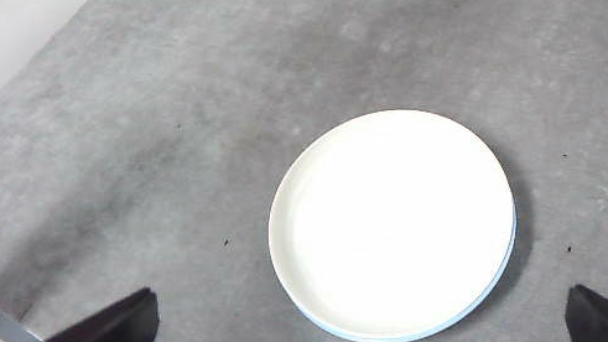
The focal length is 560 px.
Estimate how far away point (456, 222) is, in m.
0.452
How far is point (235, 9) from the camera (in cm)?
71.9
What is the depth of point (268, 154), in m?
0.564
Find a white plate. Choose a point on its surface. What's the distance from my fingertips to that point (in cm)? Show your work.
Where the fingertips would meet: at (365, 304), depth ~ 12.3 cm
White plate: at (394, 221), depth ~ 47.2 cm
Ahead = object depth - fingertip depth = 47.2 - 12.3 = 34.9 cm
Right of the fingertips ~ 2.7 cm
Down from the fingertips ~ 1.3 cm
Total distance = sqrt(ahead**2 + right**2 + down**2) = sqrt(34.9**2 + 2.7**2 + 1.3**2) = 35.0 cm
